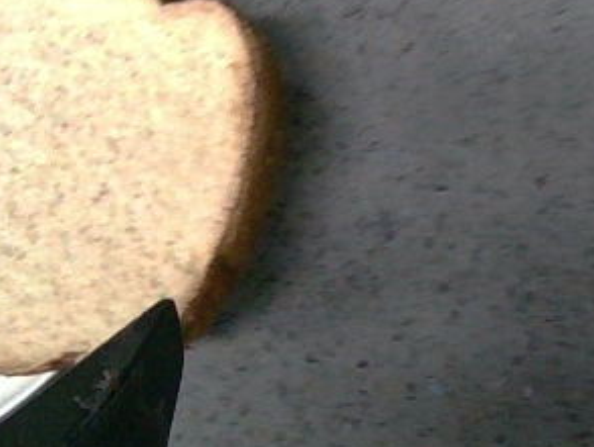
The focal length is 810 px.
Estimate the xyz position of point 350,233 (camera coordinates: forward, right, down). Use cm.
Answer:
(21.6, 1.5, 0.3)

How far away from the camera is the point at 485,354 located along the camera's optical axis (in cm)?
20.1

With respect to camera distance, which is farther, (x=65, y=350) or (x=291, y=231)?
(x=291, y=231)

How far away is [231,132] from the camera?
0.191 metres

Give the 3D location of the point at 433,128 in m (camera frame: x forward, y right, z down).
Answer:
(0.214, 0.037, -0.026)

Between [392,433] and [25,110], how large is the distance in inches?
4.93

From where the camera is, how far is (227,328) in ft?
0.730

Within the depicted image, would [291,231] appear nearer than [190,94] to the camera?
No

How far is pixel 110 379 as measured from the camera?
0.292 feet

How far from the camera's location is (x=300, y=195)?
22.2cm

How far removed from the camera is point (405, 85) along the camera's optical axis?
21.9 cm

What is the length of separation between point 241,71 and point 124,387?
115 mm

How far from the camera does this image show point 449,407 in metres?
0.202

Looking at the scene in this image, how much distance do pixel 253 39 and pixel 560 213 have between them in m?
0.089

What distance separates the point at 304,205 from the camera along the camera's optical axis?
0.727 feet

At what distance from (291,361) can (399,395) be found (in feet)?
0.097

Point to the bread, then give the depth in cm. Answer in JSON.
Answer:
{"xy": [31, 164], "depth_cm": 21.6}
